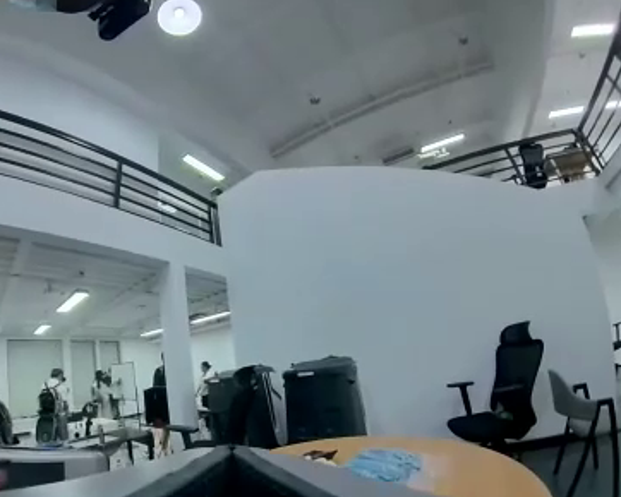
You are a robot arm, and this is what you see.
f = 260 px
I'm trying to tell which is farther from the camera, the spot at [357, 417] or the spot at [124, 381].
My answer is the spot at [124, 381].
I'm trying to tell which is farther from the camera, the spot at [446, 364] or the spot at [325, 170].
My answer is the spot at [325, 170].
I'm trying to tell which is farther from the camera, the spot at [45, 149] or the spot at [57, 280].
My answer is the spot at [57, 280].
distance camera the spot at [132, 201]
A rough figure will do.
2.5 m or so.
